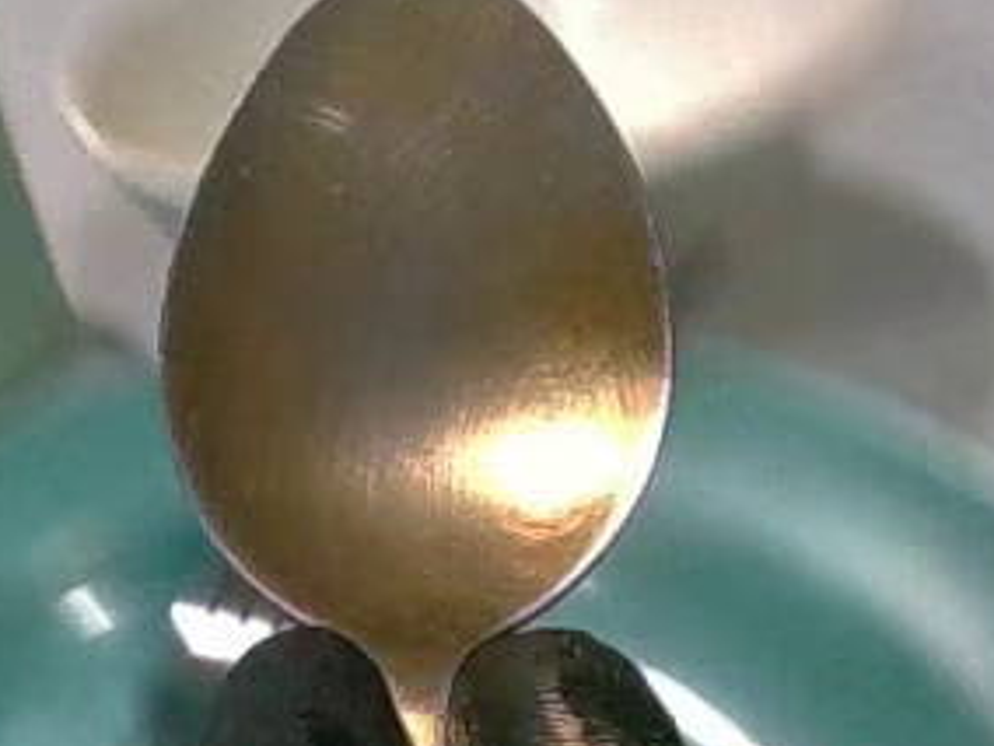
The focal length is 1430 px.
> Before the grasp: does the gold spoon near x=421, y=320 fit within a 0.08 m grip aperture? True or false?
True
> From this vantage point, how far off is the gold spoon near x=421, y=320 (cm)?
Approx. 11.9 cm
